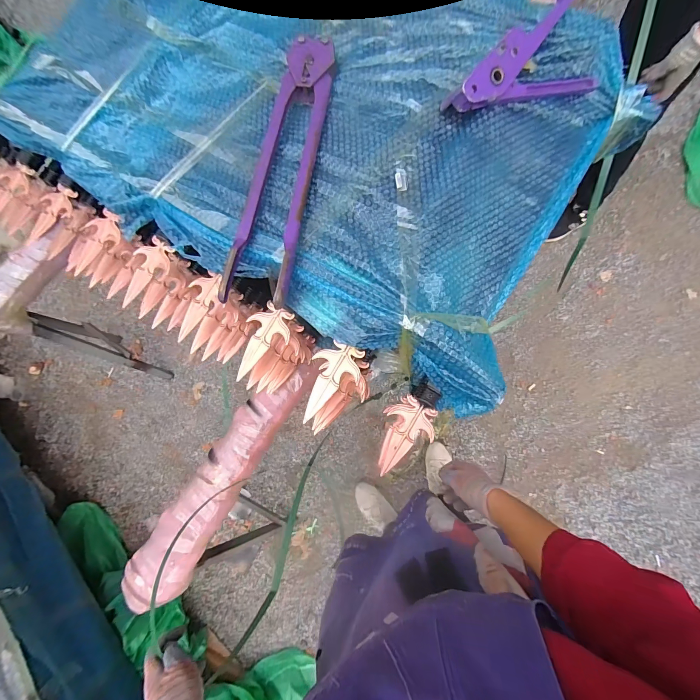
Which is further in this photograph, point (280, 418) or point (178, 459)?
point (178, 459)

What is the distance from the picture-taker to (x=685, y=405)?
118.9cm

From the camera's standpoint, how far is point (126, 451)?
4.414 feet

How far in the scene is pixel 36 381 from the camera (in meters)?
1.480

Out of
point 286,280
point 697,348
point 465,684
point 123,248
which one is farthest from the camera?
point 697,348

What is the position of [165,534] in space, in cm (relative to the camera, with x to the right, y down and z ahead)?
(-38.6, 38.5, 68.4)

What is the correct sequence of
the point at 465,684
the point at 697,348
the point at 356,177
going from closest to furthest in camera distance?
the point at 465,684 < the point at 356,177 < the point at 697,348

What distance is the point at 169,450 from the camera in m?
1.328

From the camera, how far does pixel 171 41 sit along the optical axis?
68.6cm

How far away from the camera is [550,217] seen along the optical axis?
598 mm

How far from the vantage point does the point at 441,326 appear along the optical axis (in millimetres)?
487

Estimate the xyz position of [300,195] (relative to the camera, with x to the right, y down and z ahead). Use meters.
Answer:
(-0.081, -0.254, 0.540)

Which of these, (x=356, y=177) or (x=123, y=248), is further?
(x=123, y=248)

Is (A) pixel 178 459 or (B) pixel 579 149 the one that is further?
(A) pixel 178 459

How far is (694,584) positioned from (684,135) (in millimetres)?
1641

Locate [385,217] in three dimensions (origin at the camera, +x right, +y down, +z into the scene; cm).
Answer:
(6.0, -22.1, 54.4)

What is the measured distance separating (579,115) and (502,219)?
257 mm

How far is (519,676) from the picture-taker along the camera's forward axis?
0.621 ft

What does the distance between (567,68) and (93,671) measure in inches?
75.86

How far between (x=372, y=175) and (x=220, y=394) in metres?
1.073

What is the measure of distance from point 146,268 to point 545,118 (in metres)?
0.767

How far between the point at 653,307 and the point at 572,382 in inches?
16.29

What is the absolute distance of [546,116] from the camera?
57.7cm
